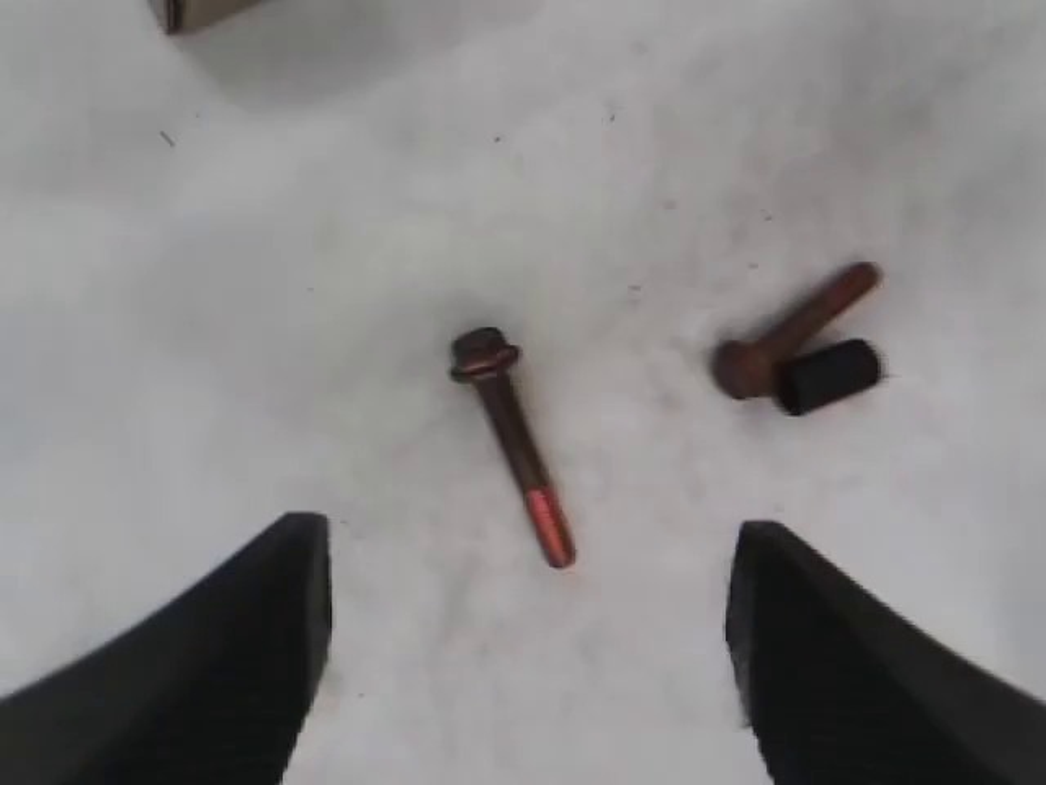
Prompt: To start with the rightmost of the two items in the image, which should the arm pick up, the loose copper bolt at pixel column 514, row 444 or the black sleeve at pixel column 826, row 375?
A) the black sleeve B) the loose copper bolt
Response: A) the black sleeve

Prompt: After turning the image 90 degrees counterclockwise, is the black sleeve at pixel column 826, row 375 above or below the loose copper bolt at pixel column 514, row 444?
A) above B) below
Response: A) above

